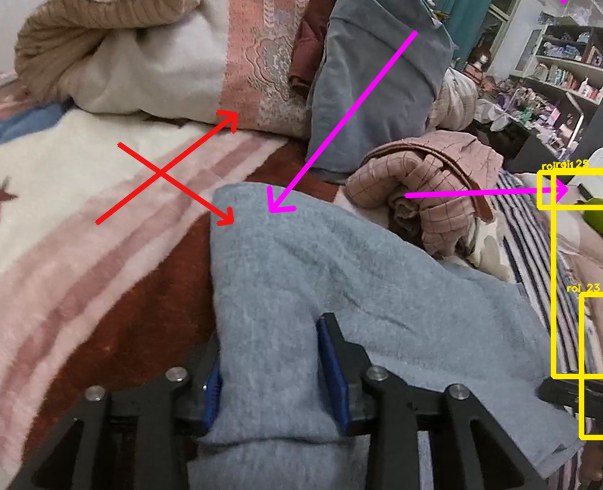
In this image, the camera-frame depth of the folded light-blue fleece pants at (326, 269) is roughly 0.134 metres.
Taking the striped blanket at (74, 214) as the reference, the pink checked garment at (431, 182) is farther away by 0.077 metres.
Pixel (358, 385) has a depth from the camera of 0.074 metres.
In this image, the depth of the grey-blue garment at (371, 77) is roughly 0.247 metres.
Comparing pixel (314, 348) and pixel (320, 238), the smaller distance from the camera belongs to pixel (314, 348).
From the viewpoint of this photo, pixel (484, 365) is 0.150 metres away.
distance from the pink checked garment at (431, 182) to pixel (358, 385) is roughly 0.188 metres
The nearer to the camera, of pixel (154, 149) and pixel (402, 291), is pixel (402, 291).
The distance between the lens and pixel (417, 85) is 0.282 metres.
